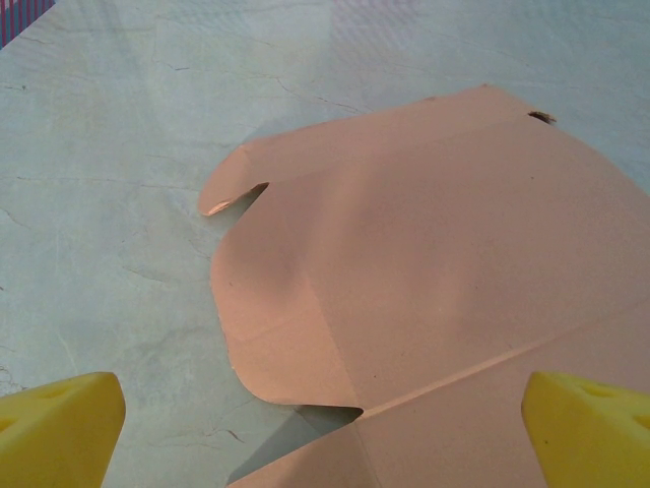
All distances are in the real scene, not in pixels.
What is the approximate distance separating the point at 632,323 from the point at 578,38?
0.247 meters

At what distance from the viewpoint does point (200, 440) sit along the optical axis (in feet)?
0.426

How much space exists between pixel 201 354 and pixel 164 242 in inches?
2.27

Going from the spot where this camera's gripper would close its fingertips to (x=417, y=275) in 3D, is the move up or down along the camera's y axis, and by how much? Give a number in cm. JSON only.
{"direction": "up", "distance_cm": 2.4}

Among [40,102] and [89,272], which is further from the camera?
[40,102]

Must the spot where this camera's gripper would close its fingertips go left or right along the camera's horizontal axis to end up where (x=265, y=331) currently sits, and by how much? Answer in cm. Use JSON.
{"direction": "left", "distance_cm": 2.0}

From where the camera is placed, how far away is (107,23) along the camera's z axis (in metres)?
0.301

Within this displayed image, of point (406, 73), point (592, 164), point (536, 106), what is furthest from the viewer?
point (406, 73)

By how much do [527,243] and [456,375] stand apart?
0.214 feet

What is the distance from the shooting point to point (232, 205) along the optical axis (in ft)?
0.617

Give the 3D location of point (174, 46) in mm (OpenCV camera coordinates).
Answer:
(-103, -141, 281)

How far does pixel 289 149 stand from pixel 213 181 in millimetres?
40

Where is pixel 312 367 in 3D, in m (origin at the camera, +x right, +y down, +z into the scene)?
(-0.002, 0.041, 0.134)

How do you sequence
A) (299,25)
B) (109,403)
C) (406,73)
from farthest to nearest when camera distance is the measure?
(299,25) → (406,73) → (109,403)

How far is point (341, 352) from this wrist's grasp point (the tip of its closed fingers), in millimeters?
43

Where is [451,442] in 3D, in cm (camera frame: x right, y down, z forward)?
(3.9, 5.9, 11.8)

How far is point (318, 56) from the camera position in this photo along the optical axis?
0.272m

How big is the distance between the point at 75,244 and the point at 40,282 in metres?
0.021

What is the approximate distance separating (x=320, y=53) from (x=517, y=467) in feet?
0.853

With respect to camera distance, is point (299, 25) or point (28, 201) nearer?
point (28, 201)

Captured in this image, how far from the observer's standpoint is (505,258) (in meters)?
0.155

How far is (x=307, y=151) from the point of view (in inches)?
7.62

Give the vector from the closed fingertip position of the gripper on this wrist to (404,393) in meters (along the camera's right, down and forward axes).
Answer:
(0.026, 0.012, 0.034)

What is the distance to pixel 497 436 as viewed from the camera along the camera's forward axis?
11.8cm

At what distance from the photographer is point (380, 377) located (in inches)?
5.11

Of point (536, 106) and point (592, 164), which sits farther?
point (536, 106)

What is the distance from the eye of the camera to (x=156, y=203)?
191 mm
